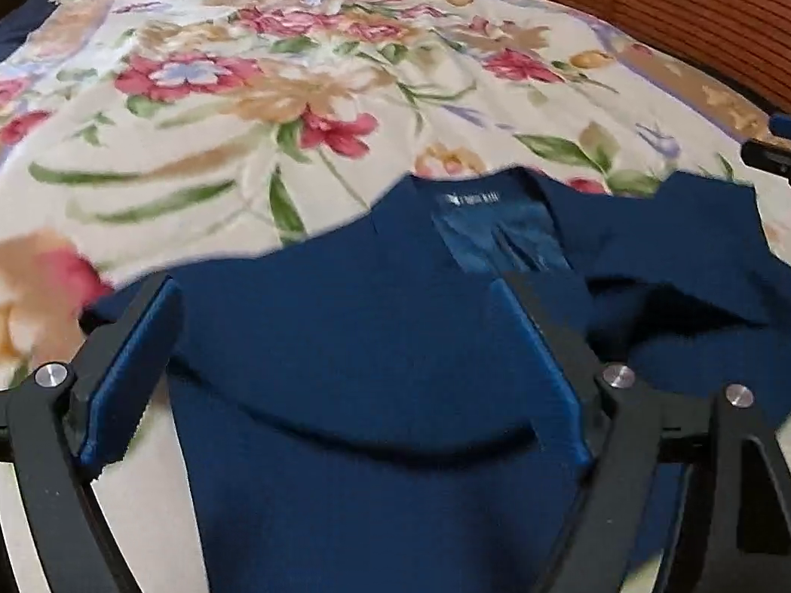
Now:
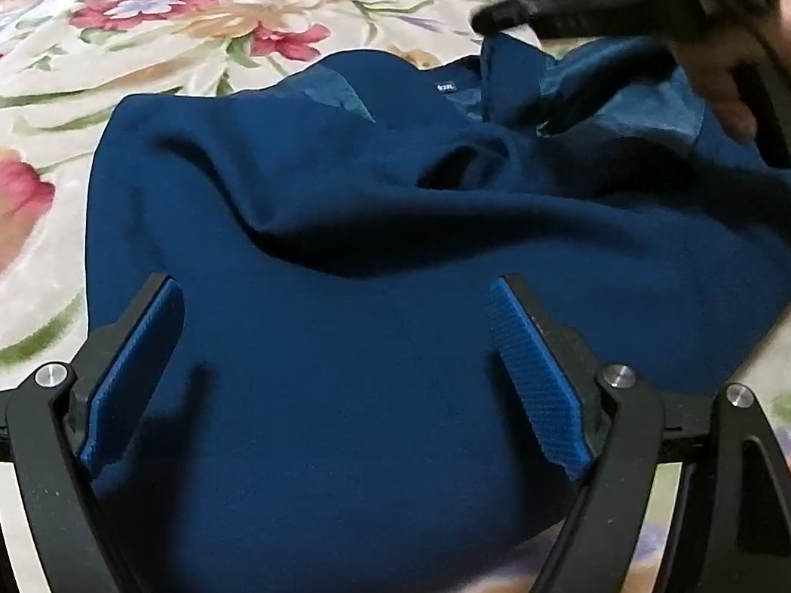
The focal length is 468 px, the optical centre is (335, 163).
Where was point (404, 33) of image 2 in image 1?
[450, 128]
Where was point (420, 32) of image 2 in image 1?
[465, 126]
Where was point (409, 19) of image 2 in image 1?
[455, 110]
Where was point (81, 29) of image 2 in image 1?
[127, 94]
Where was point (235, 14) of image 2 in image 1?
[283, 94]
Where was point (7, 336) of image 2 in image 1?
hidden
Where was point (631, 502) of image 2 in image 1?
on the gripper
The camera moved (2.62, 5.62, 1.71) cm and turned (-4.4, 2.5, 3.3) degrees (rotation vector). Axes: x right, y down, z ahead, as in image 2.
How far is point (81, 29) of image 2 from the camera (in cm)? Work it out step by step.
Match in image 1: (127, 94)
Lens distortion: too large to triangulate
Depth by eye: about 49.5 cm
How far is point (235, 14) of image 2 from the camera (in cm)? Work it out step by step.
Match in image 1: (283, 94)
Lens distortion: too large to triangulate
Depth by eye: about 53.4 cm
